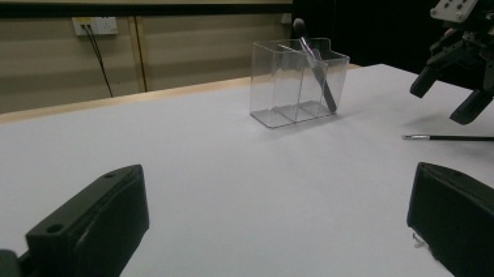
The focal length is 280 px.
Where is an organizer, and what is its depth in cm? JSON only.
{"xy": [298, 77], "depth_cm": 35.6}
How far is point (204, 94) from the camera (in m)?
0.469
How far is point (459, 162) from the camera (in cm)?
33.1
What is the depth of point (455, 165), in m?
0.326
